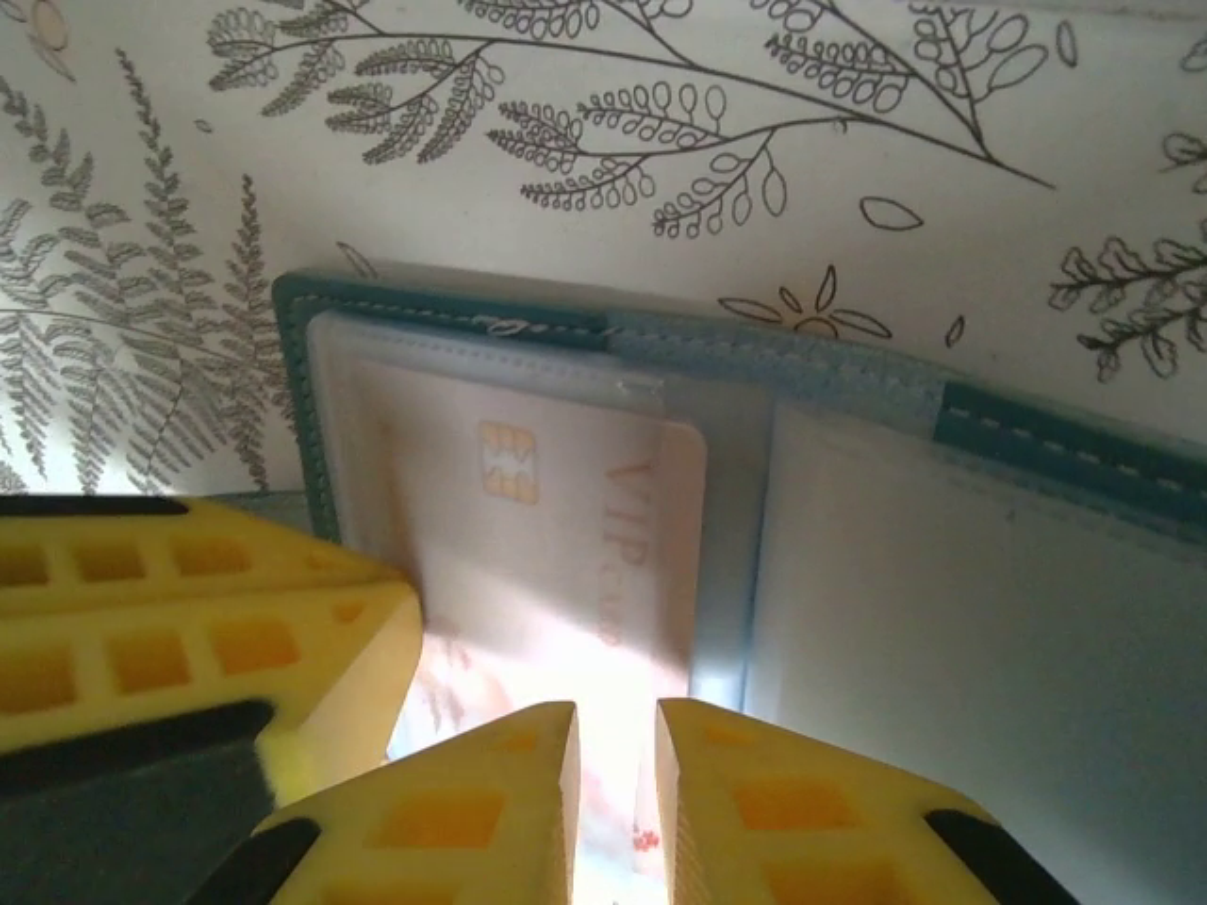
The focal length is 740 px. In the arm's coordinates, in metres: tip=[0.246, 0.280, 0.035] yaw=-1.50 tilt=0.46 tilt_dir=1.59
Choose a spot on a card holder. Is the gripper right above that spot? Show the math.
Card holder: at (949, 575)
Spot straight below the gripper: (658, 670)
Offset right in the image ≈ 0.035 m
Offset up in the image ≈ 0.024 m
Image right, in the arm's axes = (cos(yaw), sin(yaw)) = (cos(-1.50), sin(-1.50)) = (0.071, -0.997)
Image up, in the arm's axes = (-sin(yaw), cos(yaw)) = (0.997, 0.071)
Move = offset right · image right + offset up · image up = 0.035 · (0.071, -0.997) + 0.024 · (0.997, 0.071) = (0.026, -0.033) m
Goal = tip + move = (0.246, 0.280) + (0.026, -0.033) = (0.272, 0.247) m
Length of the move = √(0.026² + (-0.033)²) = 0.042 m
Lined up (within 0.02 m)? 0.042 ≥ 0.02, so no
